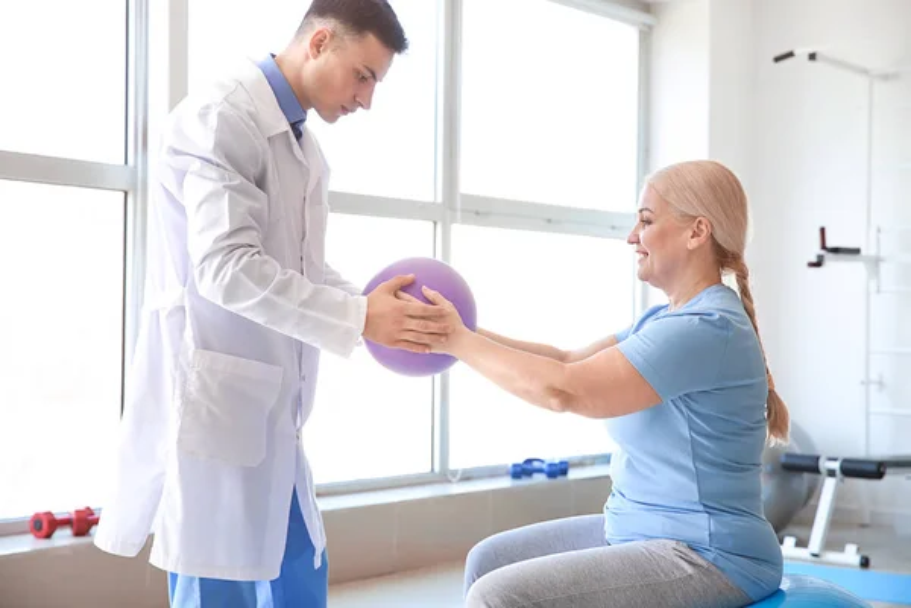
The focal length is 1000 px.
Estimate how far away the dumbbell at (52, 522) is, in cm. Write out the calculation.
Edges: (29, 527), (98, 520)
Actual size ~ 20.5 cm
Apparent size = sqrt((98 - 29)**2 + (527 - 520)**2) = 69 px
Distance = focal length * actual size / apparent size = 1000 * 20.5 / 69 = 297.1 cm
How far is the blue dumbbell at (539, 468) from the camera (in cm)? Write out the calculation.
Edges: (510, 469), (568, 467)
Actual size ~ 26.6 cm
Apparent size = sqrt((568 - 510)**2 + (469 - 467)**2) = 58 px
Distance = focal length * actual size / apparent size = 1000 * 26.6 / 58 = 458.6 cm
